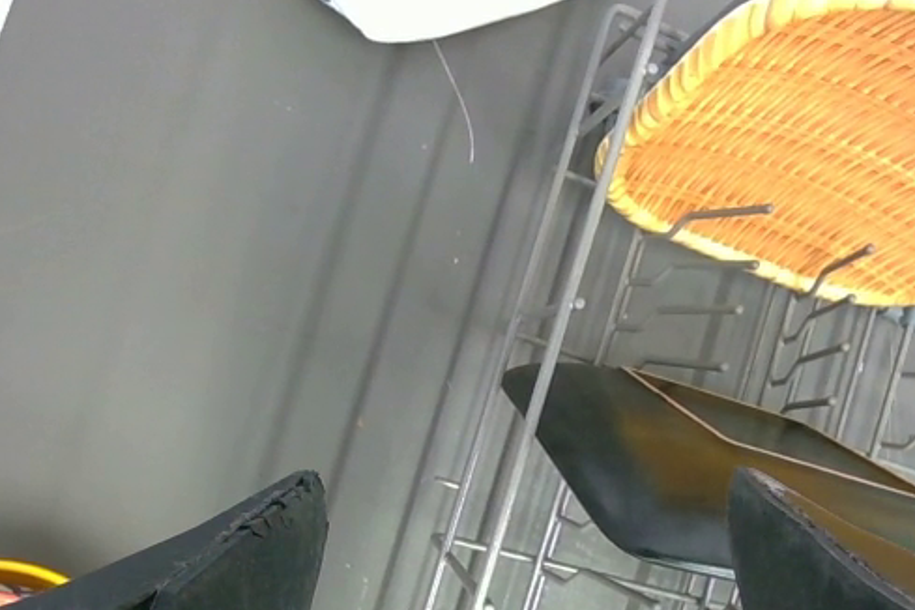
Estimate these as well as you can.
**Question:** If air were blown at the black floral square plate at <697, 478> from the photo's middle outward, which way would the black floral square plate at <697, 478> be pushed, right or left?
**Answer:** Right

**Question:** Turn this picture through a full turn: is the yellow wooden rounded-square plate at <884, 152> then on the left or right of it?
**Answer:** Right

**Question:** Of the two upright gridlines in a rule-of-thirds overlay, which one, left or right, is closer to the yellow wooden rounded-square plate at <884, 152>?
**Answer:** Right

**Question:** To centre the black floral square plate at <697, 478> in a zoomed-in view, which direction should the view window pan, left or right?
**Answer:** Right

